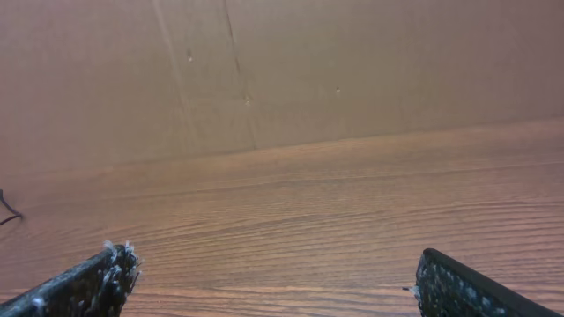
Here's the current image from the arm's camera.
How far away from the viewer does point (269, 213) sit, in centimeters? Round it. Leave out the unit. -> 43
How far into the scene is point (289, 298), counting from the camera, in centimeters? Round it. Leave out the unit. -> 29
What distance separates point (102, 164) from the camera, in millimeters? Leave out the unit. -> 738
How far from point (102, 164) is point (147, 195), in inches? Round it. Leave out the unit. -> 11
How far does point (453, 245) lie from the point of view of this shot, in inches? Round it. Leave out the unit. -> 12
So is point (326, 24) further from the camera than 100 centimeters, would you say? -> No
